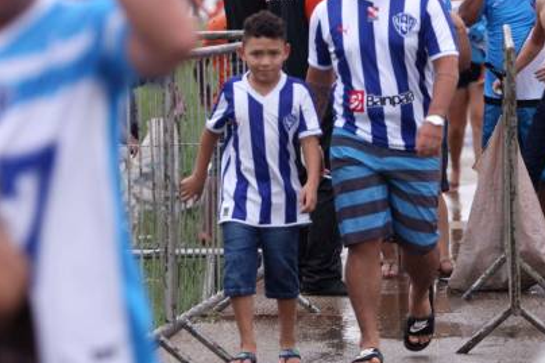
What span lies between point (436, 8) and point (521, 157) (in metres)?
2.76

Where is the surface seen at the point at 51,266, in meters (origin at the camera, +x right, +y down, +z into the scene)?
(-0.41, 0.16, 3.30)

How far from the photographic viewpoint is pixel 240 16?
408 inches

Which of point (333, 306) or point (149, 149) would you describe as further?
point (333, 306)

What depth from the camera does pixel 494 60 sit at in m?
10.8

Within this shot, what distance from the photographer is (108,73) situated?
3423 millimetres

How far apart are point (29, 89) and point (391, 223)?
15.8 ft

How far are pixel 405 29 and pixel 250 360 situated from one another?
1644 mm

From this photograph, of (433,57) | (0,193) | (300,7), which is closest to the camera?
(0,193)

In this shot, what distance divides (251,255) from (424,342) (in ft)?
3.05

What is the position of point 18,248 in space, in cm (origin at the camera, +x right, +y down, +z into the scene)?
(-46, 12, 321)

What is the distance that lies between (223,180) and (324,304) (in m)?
1.90

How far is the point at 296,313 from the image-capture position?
8738 millimetres

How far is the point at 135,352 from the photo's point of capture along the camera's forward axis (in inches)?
135

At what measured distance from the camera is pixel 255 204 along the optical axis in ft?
26.5

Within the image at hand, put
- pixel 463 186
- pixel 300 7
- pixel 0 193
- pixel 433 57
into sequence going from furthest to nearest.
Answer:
1. pixel 463 186
2. pixel 300 7
3. pixel 433 57
4. pixel 0 193

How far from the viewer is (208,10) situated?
39.2 meters

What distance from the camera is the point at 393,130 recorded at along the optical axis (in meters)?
7.90

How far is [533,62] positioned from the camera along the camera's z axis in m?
10.8

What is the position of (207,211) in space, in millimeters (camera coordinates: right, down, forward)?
(-342, 155, 9293)

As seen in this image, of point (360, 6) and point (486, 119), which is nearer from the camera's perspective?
point (360, 6)

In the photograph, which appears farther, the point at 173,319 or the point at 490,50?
the point at 490,50

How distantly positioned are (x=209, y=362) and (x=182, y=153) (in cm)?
108
